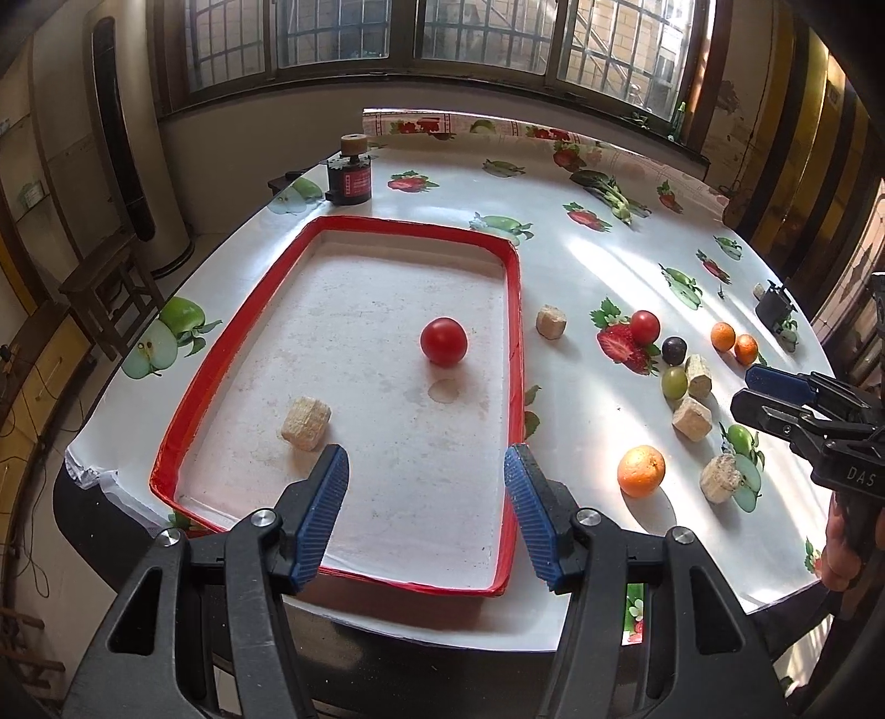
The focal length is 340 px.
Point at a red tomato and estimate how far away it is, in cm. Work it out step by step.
Pixel: (443, 338)
Edge pixels: (428, 324), (460, 359)
Apparent size = √((460 − 428)² + (359 − 324)²) = 47 px
Actual size ≈ 3.2 cm
Distance = focal length × actual size / apparent size = 340 × 3.2 / 47 = 23.1 cm
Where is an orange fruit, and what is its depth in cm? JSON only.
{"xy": [640, 468], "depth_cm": 17.5}
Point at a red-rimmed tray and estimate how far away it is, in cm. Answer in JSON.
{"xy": [299, 335], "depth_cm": 25.4}
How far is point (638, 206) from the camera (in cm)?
51.9
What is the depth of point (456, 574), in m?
0.157
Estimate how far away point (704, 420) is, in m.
0.196
